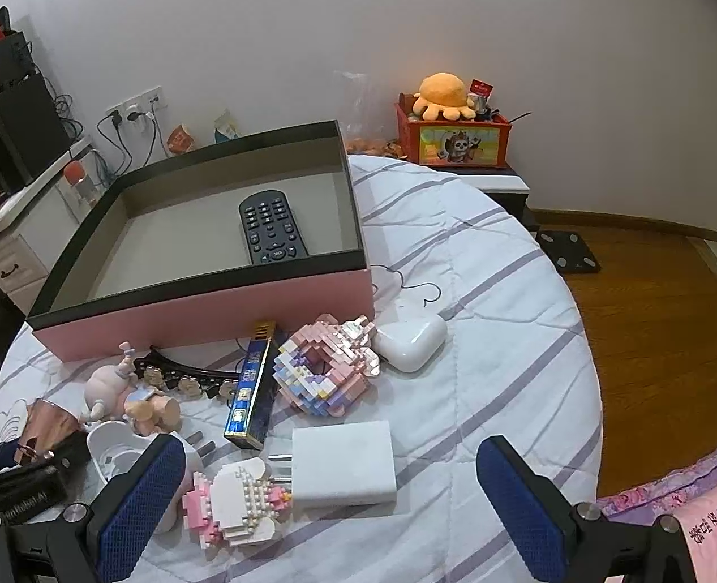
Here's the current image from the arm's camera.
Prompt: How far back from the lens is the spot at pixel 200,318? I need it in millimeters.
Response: About 213 millimeters.

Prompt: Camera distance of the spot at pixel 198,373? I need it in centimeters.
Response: About 20.2 centimeters.

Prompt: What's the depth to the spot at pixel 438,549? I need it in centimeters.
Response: About 12.9 centimeters.

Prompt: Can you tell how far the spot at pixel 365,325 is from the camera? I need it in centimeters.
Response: About 20.3 centimeters.

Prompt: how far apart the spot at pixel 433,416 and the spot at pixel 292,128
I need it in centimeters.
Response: About 31.9 centimeters.

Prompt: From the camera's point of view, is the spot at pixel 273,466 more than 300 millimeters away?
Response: Nope.

